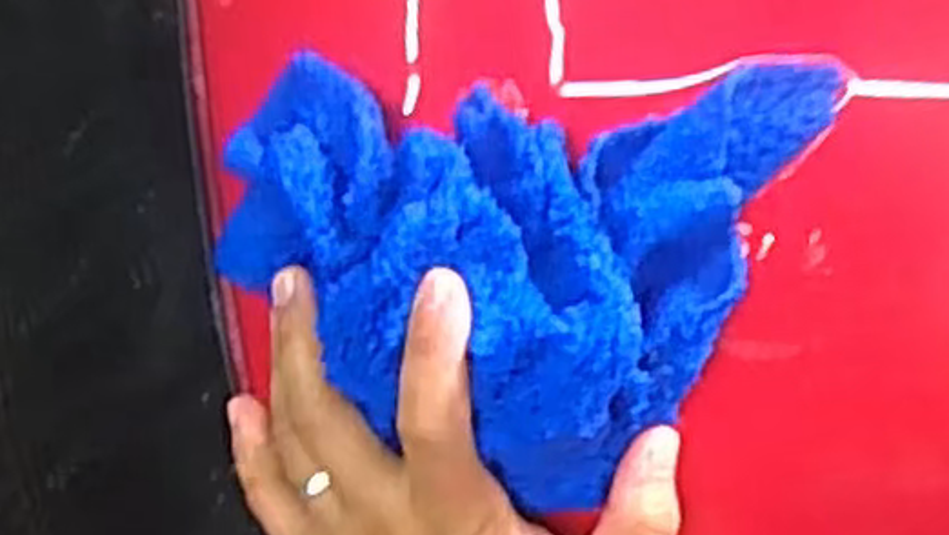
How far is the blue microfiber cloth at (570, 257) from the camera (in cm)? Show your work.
Edges: (223, 146), (810, 146)
True size ~ 19.2 cm
Size in pixels = 810 - 223 = 587 px
Focal length ~ 1280 px
Distance from the camera = focal length * true size / size in pixels = 1280 * 19.2 / 587 = 41.9 cm
